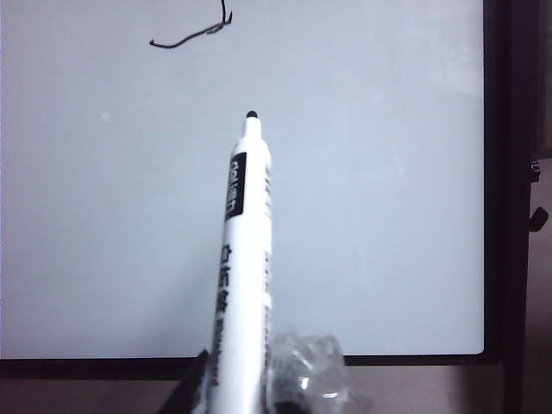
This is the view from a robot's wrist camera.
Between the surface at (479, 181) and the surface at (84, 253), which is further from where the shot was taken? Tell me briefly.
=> Farther: the surface at (84, 253)
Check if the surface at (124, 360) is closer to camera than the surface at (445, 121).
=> No.
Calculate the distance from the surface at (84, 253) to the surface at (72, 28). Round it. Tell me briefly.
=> Best guess: 27 cm.
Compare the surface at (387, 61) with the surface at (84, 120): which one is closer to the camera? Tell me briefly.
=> The surface at (387, 61) is closer to the camera.
